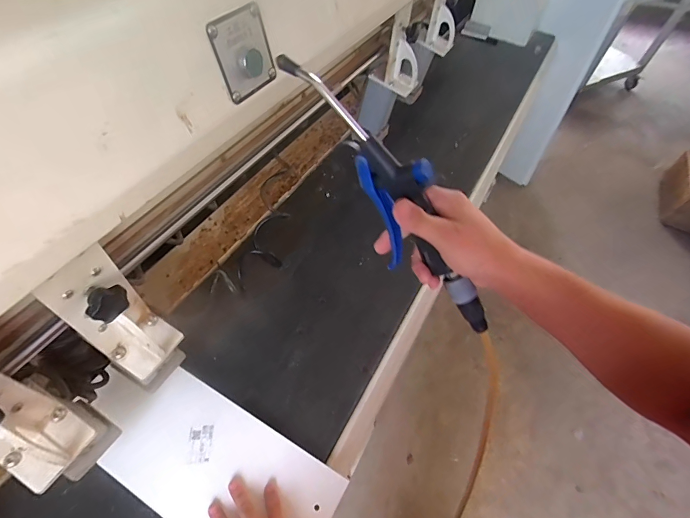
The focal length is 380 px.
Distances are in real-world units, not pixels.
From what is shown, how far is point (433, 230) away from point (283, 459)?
1.482ft

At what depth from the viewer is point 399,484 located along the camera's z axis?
1351 mm

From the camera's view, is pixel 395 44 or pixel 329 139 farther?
pixel 329 139

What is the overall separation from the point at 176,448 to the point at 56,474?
0.232 metres

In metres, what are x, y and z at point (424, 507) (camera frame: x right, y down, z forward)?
(0.277, 0.867, 1.316)

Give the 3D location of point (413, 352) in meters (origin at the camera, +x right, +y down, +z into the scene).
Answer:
(0.293, 0.400, 1.615)

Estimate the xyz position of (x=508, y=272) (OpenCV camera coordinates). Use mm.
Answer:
(143, 12, 330)

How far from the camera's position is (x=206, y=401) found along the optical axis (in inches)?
24.68

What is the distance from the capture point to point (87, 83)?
0.881ft

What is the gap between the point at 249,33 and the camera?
0.377 meters

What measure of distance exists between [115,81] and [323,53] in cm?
27.9

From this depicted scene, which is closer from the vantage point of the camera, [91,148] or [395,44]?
[91,148]

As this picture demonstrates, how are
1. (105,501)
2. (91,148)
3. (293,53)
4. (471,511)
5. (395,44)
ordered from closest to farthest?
(91,148) < (293,53) < (105,501) < (395,44) < (471,511)

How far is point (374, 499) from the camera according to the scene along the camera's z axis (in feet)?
4.287

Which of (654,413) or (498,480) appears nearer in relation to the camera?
(654,413)

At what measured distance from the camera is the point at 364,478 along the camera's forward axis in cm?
134.0

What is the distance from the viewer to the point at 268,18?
39.1 centimetres

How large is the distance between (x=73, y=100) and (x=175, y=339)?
283mm

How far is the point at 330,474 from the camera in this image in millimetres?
574

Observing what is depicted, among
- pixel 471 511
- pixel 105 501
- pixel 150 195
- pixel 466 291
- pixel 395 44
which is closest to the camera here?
pixel 150 195

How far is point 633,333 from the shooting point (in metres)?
0.335

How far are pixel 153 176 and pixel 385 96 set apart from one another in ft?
2.269

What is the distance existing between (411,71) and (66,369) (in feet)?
2.778
